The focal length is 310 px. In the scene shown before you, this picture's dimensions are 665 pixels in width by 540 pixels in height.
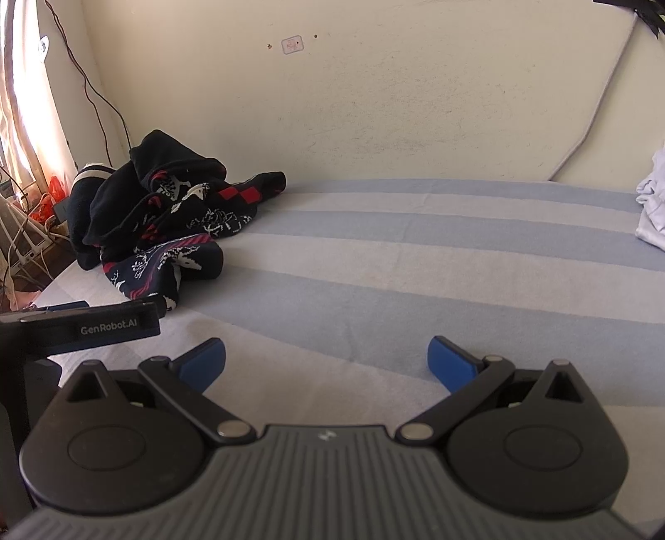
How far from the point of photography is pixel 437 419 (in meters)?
0.059

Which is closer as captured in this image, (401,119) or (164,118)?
(401,119)

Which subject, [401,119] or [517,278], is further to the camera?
[401,119]

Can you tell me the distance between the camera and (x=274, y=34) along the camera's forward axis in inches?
19.87

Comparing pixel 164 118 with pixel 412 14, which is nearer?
pixel 412 14

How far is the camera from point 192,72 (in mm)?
635

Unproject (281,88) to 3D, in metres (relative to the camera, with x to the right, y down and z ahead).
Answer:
(-0.090, -0.378, 0.578)

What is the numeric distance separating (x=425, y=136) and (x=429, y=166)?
61 millimetres

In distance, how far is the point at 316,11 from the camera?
44.5 cm

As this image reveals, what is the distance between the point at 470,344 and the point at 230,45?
743mm

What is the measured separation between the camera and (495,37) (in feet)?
1.138

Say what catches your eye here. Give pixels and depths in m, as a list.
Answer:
- wall (374, 104): 0.523 m

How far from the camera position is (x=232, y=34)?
1.749ft

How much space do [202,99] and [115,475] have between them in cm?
84.0

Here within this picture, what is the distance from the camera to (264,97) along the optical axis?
606 mm

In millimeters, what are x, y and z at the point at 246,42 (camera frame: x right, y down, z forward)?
(-172, -495, 538)

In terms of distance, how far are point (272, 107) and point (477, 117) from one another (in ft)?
1.411

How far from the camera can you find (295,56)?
52.2cm
